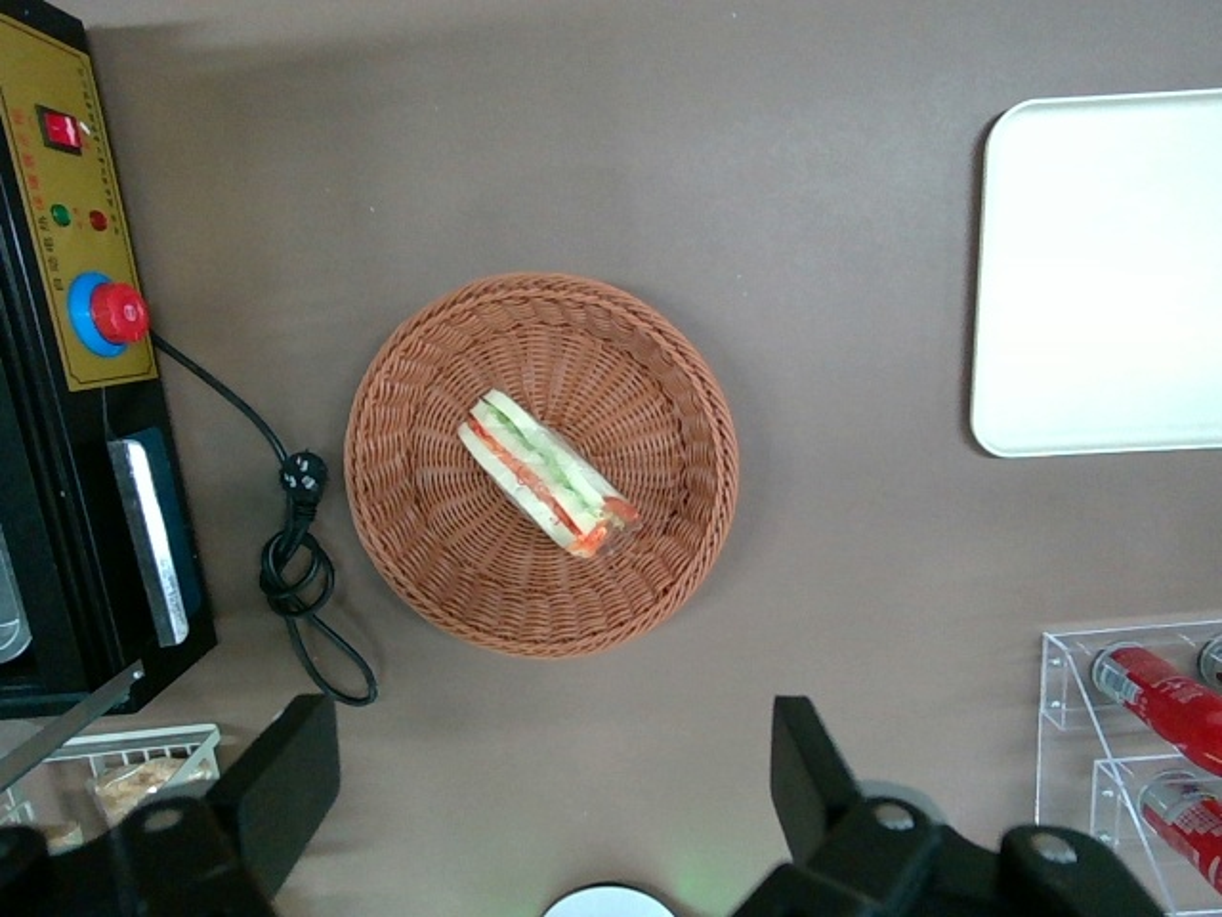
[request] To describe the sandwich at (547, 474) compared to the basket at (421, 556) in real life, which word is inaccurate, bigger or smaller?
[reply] bigger
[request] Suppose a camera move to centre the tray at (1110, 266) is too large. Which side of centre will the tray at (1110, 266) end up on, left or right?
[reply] left
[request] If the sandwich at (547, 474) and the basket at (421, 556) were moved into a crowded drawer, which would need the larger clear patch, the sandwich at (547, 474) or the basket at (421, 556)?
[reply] the basket
